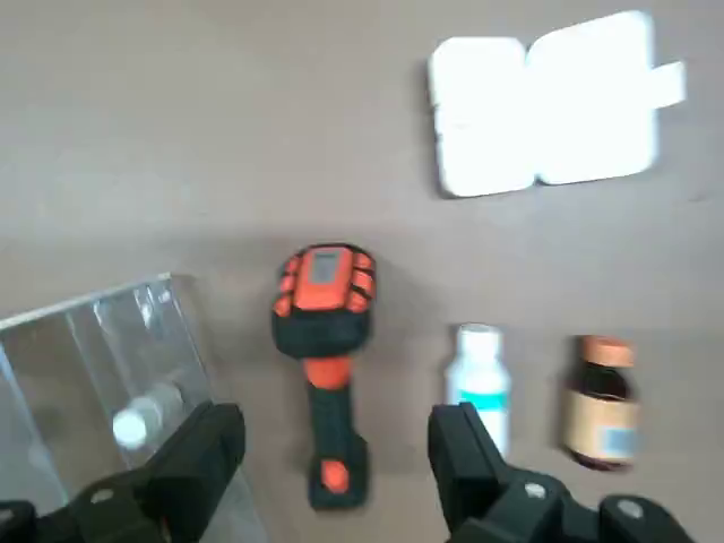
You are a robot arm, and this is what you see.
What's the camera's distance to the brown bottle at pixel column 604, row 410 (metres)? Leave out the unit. 0.329
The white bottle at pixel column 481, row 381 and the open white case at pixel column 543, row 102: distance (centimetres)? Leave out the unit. 21.3
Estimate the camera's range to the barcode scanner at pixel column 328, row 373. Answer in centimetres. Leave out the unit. 28.8
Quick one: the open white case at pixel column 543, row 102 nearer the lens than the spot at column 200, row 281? yes
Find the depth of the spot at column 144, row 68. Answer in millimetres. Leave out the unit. 347
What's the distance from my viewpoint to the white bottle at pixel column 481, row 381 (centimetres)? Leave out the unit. 33.0
